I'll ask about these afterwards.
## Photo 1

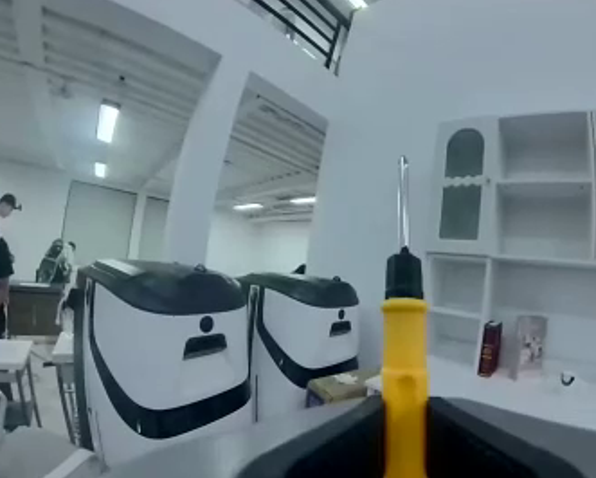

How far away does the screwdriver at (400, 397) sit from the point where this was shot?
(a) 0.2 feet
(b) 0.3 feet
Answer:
b
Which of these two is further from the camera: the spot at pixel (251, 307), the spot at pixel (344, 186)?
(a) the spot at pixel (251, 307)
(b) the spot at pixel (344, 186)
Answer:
b
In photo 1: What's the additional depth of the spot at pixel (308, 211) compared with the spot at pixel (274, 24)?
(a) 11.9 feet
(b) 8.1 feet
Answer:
a
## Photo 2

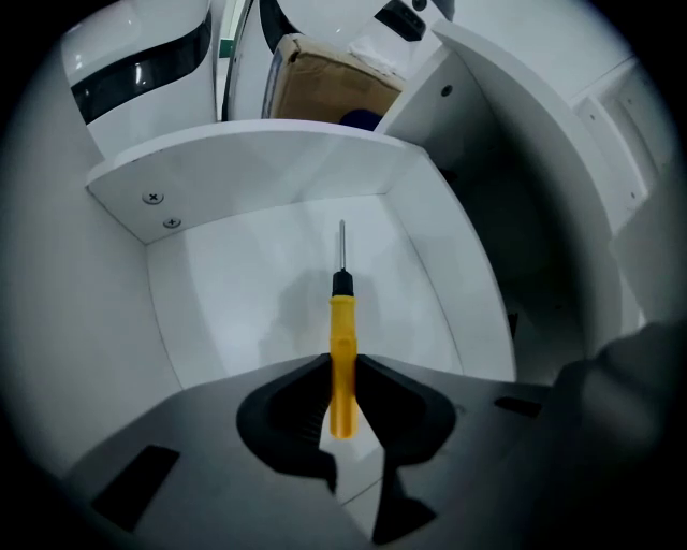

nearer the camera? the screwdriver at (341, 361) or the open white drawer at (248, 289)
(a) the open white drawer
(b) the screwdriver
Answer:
b
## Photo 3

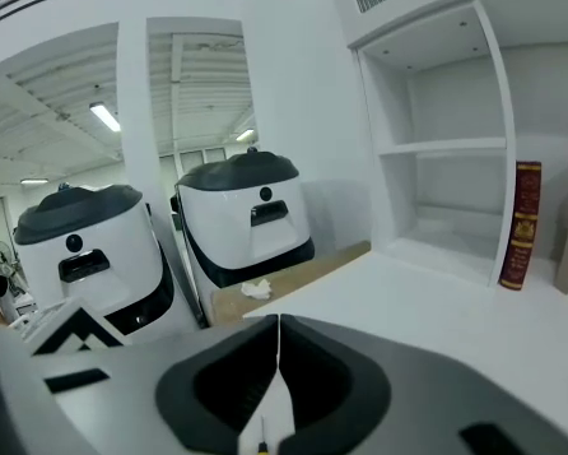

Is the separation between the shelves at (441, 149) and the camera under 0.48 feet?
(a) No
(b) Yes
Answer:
a
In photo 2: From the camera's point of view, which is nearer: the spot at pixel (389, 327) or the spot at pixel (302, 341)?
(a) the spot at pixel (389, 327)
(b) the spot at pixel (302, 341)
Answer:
b
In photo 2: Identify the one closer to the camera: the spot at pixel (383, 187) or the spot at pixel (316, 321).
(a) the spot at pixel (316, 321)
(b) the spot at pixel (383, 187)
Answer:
a
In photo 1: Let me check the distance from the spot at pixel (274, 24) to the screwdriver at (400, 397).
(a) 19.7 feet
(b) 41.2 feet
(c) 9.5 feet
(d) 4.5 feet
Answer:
c
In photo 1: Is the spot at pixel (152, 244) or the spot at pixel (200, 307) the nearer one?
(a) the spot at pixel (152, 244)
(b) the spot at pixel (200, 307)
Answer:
b
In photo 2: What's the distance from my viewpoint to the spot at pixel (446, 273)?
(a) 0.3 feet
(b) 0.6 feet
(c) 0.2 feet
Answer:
b
